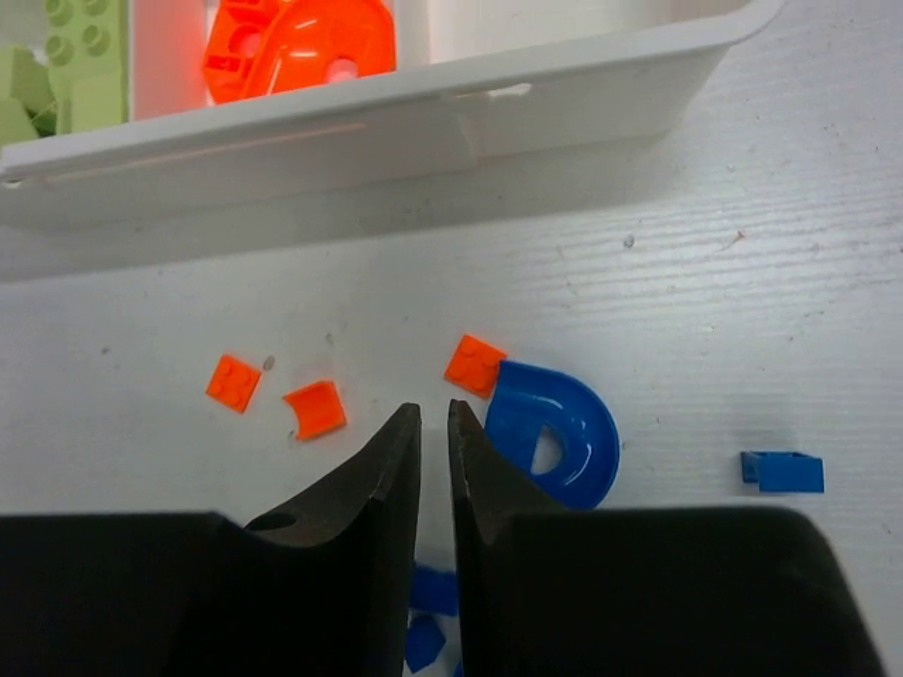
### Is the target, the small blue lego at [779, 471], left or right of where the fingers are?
From what I can see, right.

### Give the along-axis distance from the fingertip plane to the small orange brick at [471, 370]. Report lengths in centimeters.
That'd be 2.9 cm.

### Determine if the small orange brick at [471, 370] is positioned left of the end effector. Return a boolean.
false

